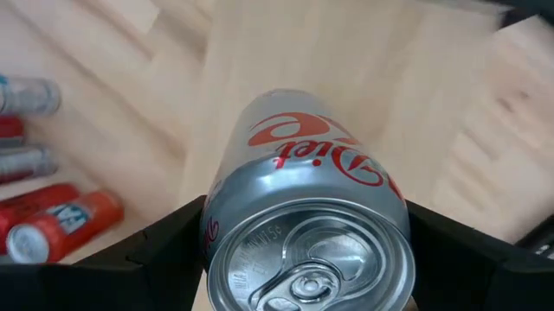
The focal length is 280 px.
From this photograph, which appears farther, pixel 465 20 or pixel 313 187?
pixel 465 20

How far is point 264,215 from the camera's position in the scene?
74mm

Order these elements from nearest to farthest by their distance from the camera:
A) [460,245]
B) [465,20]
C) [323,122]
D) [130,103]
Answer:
1. [460,245]
2. [323,122]
3. [465,20]
4. [130,103]

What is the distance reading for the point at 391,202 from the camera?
79 millimetres

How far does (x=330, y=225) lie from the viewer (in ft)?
0.25

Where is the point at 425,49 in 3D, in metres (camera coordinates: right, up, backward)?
(0.104, 0.075, -0.192)

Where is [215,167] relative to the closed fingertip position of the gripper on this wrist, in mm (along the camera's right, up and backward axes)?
(-59, 10, -125)

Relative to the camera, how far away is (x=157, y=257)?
6.4 centimetres

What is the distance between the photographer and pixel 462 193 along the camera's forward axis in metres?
0.34

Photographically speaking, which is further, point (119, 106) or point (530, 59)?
point (119, 106)

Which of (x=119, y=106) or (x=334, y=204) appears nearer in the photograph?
(x=334, y=204)

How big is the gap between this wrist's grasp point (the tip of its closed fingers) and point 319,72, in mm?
130

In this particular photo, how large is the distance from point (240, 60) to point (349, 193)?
0.17 meters

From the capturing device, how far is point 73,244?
342 mm

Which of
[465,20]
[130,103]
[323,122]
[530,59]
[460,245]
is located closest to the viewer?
[460,245]

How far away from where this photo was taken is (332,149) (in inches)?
3.26

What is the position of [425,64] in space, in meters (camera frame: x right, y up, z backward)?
(0.105, 0.065, -0.194)

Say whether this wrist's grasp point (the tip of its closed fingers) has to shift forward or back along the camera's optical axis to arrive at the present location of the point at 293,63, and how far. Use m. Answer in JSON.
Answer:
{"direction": "forward", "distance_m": 0.100}

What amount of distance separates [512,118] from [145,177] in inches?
18.93

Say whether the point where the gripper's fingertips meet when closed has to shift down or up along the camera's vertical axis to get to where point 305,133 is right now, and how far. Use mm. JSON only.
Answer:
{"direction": "up", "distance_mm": 27}

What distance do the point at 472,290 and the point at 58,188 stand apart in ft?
1.68

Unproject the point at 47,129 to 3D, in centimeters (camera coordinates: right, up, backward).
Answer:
(-35.2, 4.4, -43.0)

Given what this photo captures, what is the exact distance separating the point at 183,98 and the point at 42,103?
20.5cm

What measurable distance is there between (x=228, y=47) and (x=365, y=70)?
0.342ft

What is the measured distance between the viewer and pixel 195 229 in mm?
85

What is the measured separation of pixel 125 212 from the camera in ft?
1.42

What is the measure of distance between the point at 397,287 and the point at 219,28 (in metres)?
0.21
